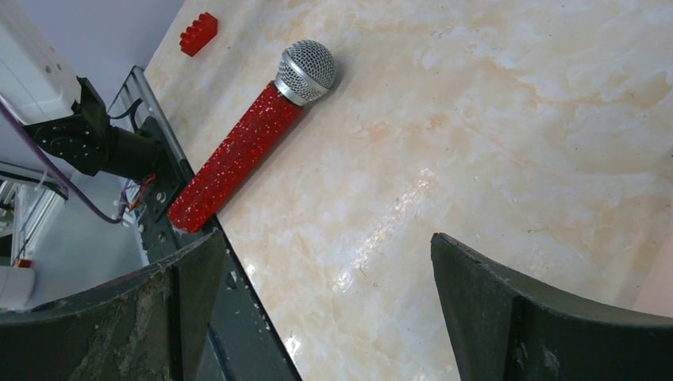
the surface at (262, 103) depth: 0.310 m
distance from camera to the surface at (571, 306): 0.074 m
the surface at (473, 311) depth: 0.105 m
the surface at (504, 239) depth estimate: 0.199 m
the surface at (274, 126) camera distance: 0.316 m
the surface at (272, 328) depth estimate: 0.287 m
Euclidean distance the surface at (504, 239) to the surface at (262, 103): 0.226 m
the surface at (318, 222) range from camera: 0.287 m
